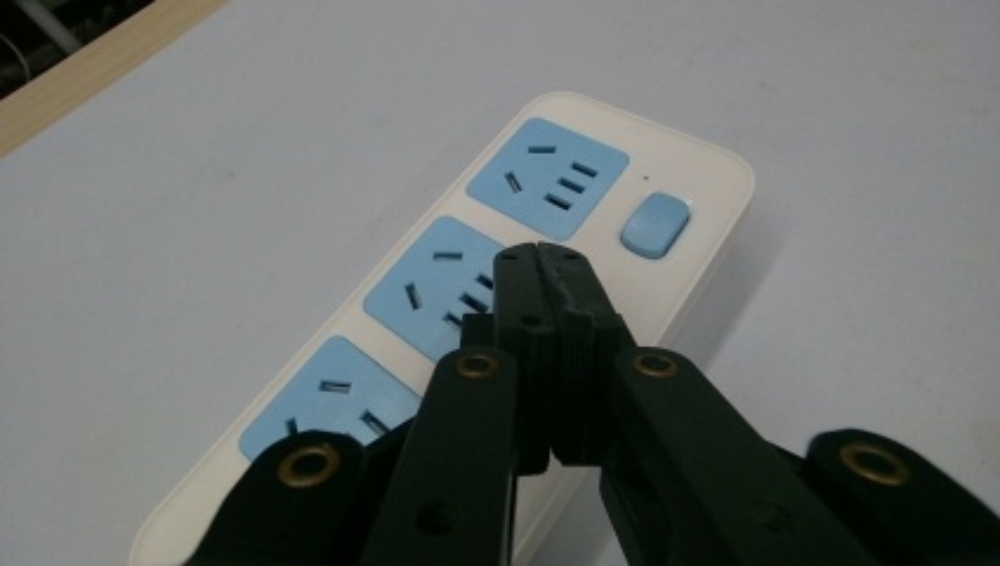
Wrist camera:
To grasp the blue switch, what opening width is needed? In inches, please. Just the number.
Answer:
0.5
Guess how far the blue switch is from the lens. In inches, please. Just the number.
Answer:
5.0
